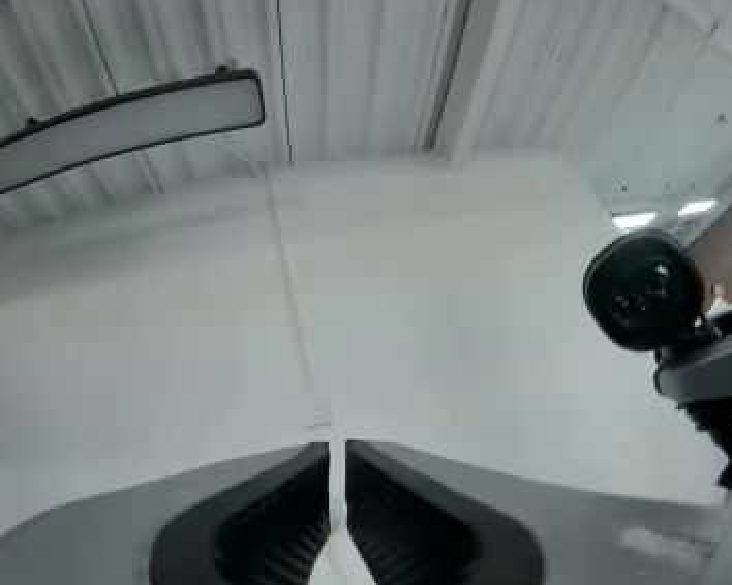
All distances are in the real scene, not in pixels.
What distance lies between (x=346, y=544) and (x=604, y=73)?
9.346 feet

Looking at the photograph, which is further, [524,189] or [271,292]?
[524,189]

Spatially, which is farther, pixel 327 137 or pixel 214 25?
pixel 327 137

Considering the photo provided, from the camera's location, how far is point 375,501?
0.288ft

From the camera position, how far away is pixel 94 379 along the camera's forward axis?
36.39 inches

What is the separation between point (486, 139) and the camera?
1.82m

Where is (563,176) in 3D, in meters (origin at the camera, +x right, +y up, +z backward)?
(1.288, 0.745, -1.791)

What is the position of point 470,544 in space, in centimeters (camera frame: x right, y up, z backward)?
(2.3, -5.5, -5.6)

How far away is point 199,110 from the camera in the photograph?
33.78 inches

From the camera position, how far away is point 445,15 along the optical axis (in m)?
1.12

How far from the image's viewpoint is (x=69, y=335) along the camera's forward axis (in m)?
0.99

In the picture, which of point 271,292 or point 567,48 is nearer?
point 271,292

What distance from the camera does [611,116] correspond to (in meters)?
1.88

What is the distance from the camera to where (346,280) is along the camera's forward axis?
124.1 centimetres

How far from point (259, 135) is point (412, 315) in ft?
3.69

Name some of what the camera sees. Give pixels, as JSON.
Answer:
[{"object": "dryer", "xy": [644, 290]}]

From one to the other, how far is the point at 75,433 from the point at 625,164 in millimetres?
4271

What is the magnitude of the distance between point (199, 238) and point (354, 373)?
36.01 inches
